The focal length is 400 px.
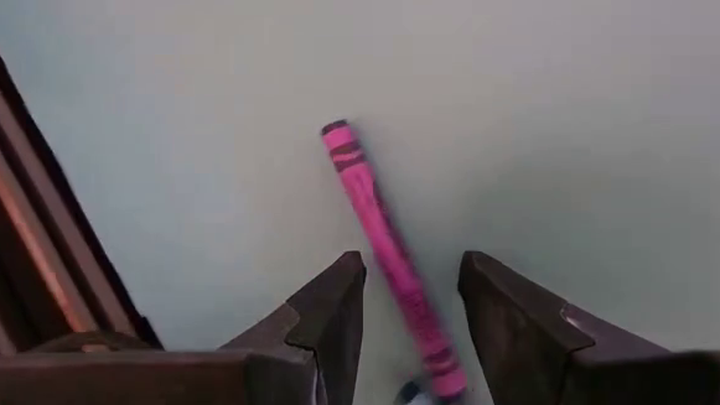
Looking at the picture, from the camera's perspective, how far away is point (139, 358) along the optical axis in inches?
1.45

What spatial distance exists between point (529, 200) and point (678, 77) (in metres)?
0.042

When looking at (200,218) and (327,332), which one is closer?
(327,332)

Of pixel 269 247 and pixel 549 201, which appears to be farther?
pixel 269 247

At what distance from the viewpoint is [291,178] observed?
0.379ft

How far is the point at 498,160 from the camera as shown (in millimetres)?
99

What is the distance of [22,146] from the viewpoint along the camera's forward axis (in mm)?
130

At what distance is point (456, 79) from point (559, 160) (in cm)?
3.2

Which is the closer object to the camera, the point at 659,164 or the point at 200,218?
the point at 659,164

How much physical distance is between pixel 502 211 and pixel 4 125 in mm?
152

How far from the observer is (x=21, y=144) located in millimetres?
130

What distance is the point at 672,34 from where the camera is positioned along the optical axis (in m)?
0.085

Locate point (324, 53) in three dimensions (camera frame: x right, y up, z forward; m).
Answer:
(-0.010, 0.040, 0.108)

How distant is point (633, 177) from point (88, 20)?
0.163m

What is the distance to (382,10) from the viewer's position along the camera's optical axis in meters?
0.102

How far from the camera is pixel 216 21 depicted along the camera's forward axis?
0.116 m

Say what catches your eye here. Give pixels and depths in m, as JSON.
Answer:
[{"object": "pink crayon", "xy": [386, 260], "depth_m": 0.105}]

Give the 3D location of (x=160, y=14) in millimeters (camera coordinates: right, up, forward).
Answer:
(-59, 56, 121)
